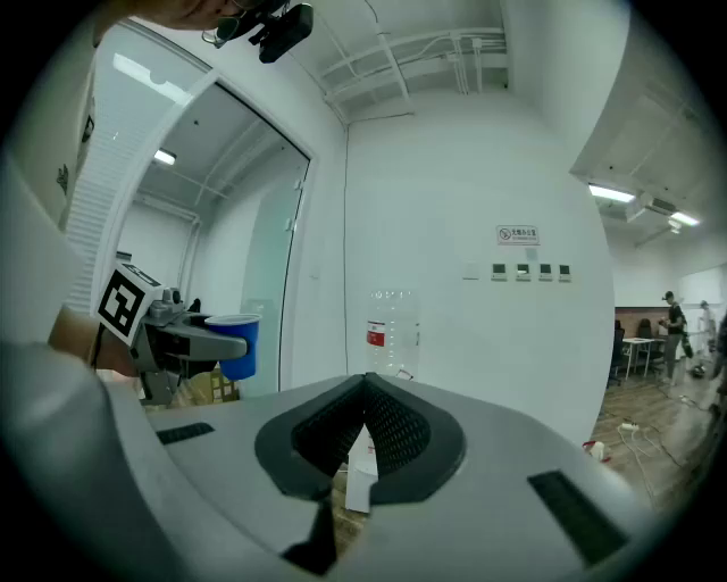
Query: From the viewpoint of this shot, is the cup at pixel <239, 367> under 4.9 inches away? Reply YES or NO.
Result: NO
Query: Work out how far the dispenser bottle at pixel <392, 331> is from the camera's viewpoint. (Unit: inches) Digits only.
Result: 27.9
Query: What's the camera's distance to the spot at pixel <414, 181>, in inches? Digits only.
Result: 42.1
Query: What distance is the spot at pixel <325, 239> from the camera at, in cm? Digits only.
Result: 130.7
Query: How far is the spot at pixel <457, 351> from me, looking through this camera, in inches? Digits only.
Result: 32.7
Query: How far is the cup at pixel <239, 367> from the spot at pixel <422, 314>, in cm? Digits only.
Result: 90.7
